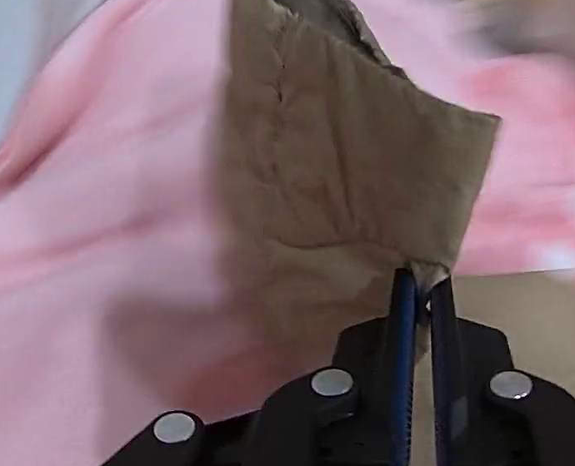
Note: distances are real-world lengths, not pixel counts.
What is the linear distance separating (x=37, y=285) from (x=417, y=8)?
1.225 feet

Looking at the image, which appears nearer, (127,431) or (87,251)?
(127,431)

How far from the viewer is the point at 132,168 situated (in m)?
0.31

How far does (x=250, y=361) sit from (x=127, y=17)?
27.4cm

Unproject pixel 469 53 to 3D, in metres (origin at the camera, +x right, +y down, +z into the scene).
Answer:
(0.161, -0.161, 0.419)

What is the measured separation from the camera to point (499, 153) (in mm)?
383

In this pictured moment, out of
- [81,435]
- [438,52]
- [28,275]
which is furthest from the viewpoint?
[438,52]

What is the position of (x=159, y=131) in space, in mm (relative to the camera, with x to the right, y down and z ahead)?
(-85, -63, 323)

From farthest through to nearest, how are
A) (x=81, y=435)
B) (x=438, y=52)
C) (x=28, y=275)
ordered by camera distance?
1. (x=438, y=52)
2. (x=28, y=275)
3. (x=81, y=435)

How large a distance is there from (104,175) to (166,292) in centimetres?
8.1

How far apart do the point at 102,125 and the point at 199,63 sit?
81 mm

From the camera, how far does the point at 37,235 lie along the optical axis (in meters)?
0.30

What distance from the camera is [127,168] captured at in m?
0.31

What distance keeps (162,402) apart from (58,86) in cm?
23.2

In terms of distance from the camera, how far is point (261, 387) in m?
0.28

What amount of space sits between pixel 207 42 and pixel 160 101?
0.06 m

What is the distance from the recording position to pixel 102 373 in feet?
0.91

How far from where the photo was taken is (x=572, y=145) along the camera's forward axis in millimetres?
424

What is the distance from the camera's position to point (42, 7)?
317 mm

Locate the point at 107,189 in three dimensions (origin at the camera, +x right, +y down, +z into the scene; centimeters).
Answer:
(-11.5, -2.3, 31.0)

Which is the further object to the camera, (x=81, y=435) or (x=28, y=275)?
(x=28, y=275)

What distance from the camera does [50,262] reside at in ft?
0.99
